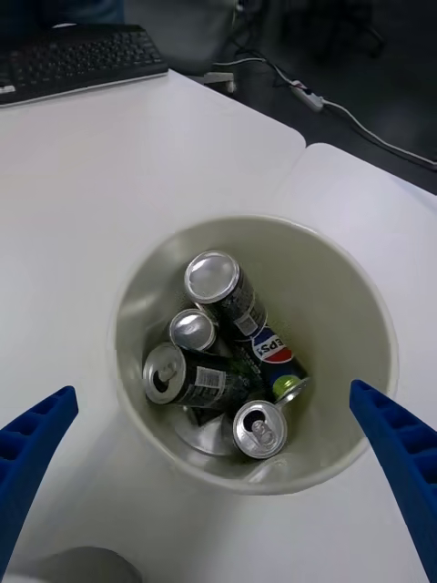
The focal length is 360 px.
| the dark can located at <218, 282> span across | 4.6 cm |
